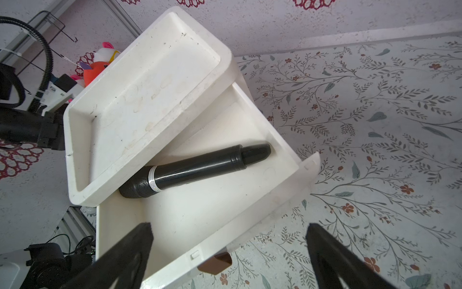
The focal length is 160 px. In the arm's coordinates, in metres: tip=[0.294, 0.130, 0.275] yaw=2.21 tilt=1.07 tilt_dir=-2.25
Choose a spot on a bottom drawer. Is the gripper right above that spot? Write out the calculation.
Bottom drawer: at (204, 217)
Spot straight below the gripper: (289, 243)
Gap right in the picture ≈ -0.084 m
Gap up in the picture ≈ 0.026 m
Picture right, in the arm's axes = (cos(yaw), sin(yaw)) = (cos(2.21), sin(2.21)) = (-0.597, 0.803)
Picture up, in the arm's axes = (-sin(yaw), cos(yaw)) = (-0.803, -0.597)
Move = gap right × picture right + gap up × picture up = -0.084 × (-0.597, 0.803) + 0.026 × (-0.803, -0.597) = (0.029, -0.083) m
Goal = tip + move = (0.294, 0.130) + (0.029, -0.083) = (0.323, 0.047) m
Length of the move = √(0.029² + (-0.083)²) = 0.088 m
Lined up (within 0.02 m)? 0.088 ≥ 0.02, so no
